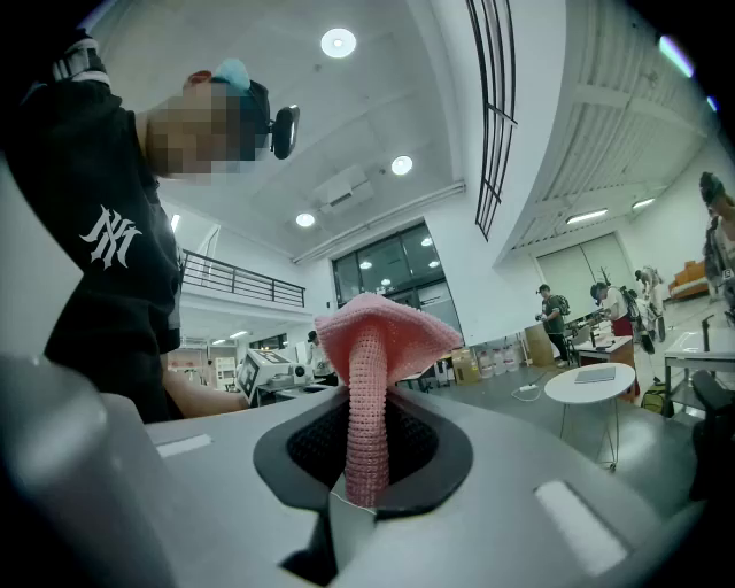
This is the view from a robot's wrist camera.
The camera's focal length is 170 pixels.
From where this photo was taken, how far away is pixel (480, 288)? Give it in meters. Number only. 3.90
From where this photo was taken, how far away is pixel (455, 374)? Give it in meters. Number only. 3.20
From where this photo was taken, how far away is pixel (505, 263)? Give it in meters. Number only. 3.67
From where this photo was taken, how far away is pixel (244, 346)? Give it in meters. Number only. 7.83
